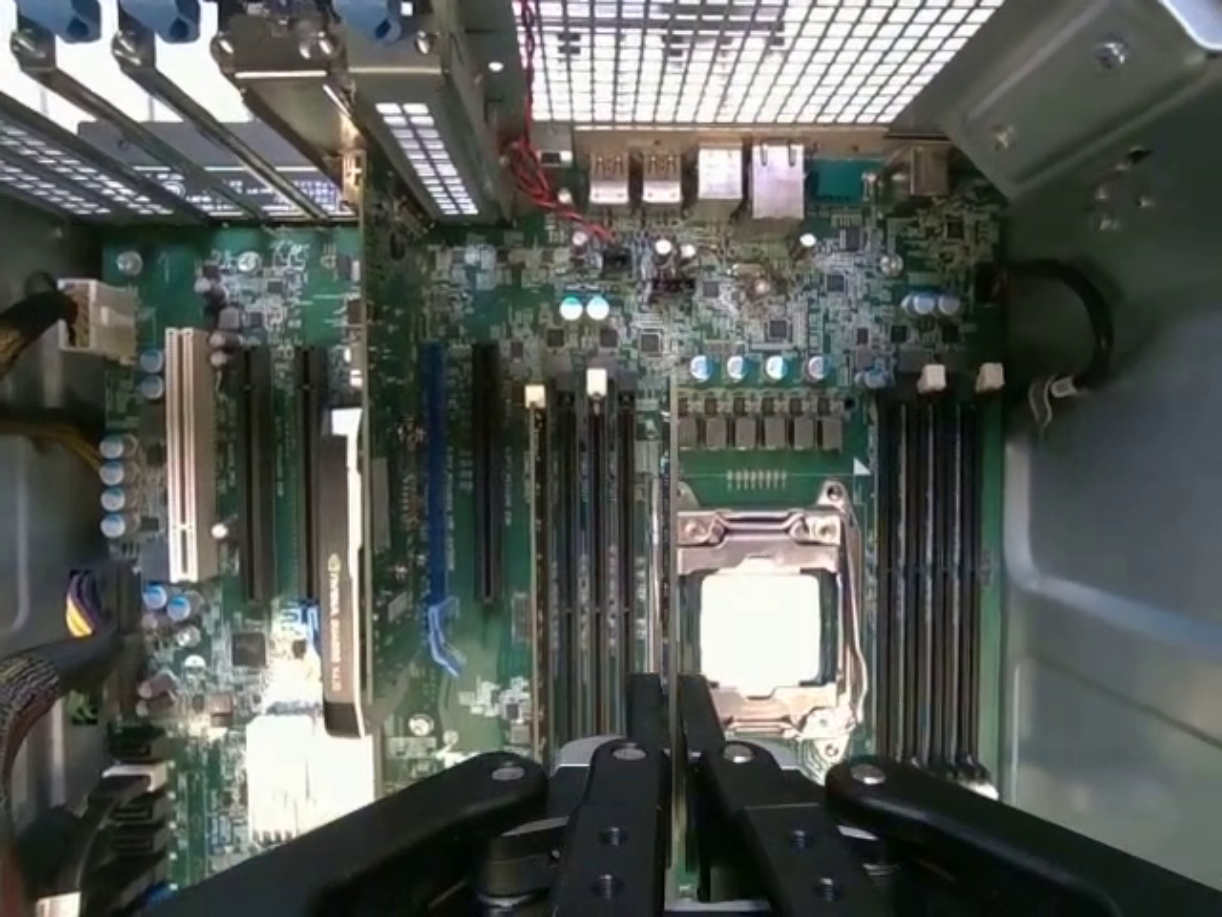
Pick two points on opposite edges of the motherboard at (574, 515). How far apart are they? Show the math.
Actual span ≈ 31.7 cm
Edges: (103, 527), (999, 505)
Apparent span = √((999 - 103)² + (527 - 505)²) = 896 px
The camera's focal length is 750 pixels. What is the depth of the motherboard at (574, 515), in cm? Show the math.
Depth = focal length · actual span / apparent span = 750 · 31.7 / 896 = 26.5 cm
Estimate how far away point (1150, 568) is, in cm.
20.4
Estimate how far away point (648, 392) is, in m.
0.269
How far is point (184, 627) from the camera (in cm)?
26.6
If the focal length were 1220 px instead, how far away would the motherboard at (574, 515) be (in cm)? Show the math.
Depth = focal length · actual span / apparent span = 1220 · 31.7 / 896 = 43.2 cm
